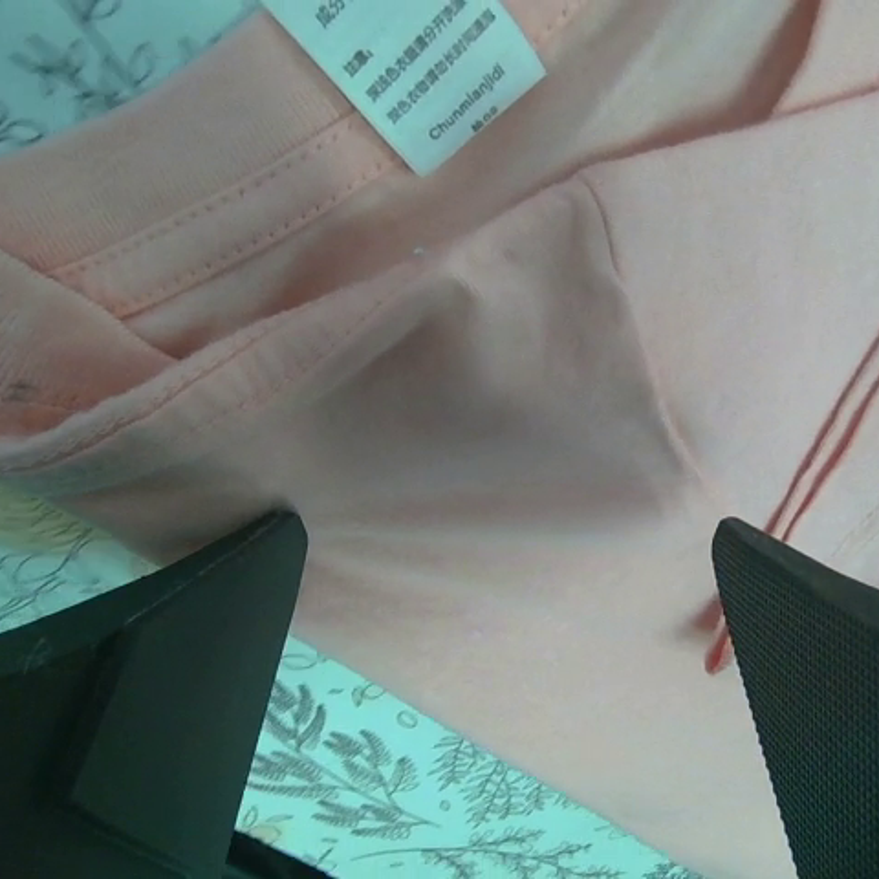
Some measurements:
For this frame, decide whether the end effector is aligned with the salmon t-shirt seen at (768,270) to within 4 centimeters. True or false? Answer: False
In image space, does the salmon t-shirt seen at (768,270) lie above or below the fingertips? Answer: Above
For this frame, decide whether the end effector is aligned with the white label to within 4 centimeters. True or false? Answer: False
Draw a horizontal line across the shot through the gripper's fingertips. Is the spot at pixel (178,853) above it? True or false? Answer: False
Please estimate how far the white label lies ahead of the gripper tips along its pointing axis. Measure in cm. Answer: 3.5
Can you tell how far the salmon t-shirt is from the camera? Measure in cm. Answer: 14.8
